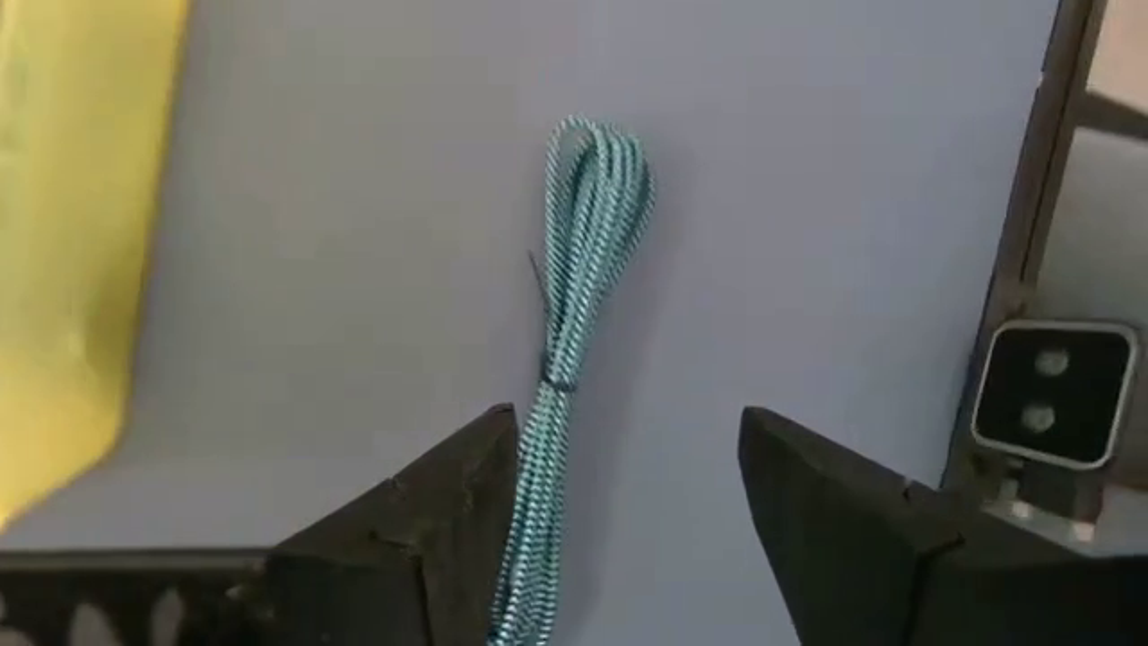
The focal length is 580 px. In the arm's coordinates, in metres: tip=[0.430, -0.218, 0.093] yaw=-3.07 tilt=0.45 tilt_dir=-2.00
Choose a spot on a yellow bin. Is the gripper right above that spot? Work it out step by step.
Yellow bin: pixel (74, 234)
Going straight down, the gripper lands at: (555, 398)
Offset right in the image ≈ -0.118 m
Offset up in the image ≈ 0.042 m
Image right, in the arm's axes = (cos(yaw), sin(yaw)) = (cos(-3.07), sin(-3.07)) = (-0.997, -0.072)
Image up, in the arm's axes = (-sin(yaw), cos(yaw)) = (0.072, -0.997)
Move = offset right * image right + offset up * image up = -0.118 * (-0.997, -0.072) + 0.042 * (0.072, -0.997) = (0.121, -0.033) m
New position = tip + move = (0.430, -0.218) + (0.121, -0.033) = (0.551, -0.251) m
Distance to move = sqrt(0.121^2 + (-0.033)^2) = 0.125 m
Lined up (within 0.02 m)? 0.125 >= 0.02, so no
